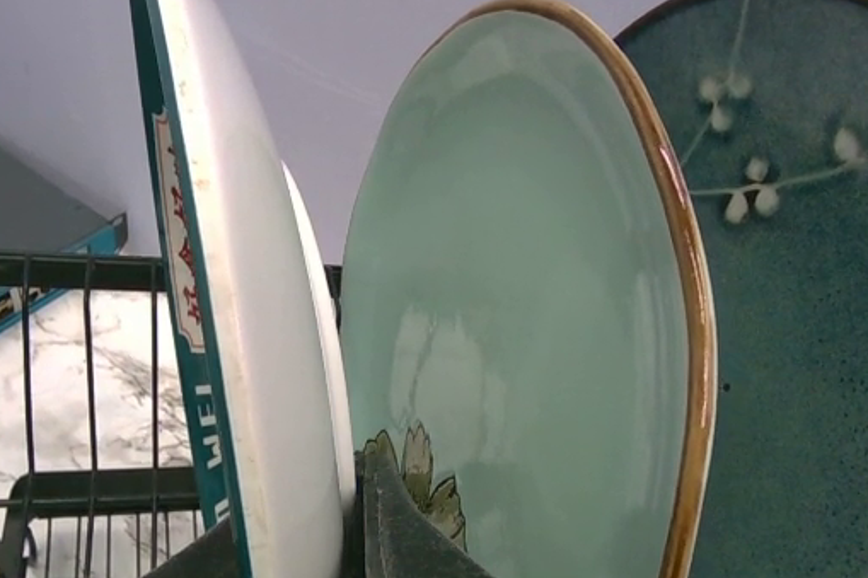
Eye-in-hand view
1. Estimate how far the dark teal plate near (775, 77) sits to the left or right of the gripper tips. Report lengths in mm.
105 millimetres right to line up with the dark teal plate near (775, 77).
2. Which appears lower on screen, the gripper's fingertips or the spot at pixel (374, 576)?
In the photo, the spot at pixel (374, 576) appears lower than the gripper's fingertips.
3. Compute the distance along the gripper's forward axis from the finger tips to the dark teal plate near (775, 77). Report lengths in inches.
Roughly 3.1 inches ahead of the tips.
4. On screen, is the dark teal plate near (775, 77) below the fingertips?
No.
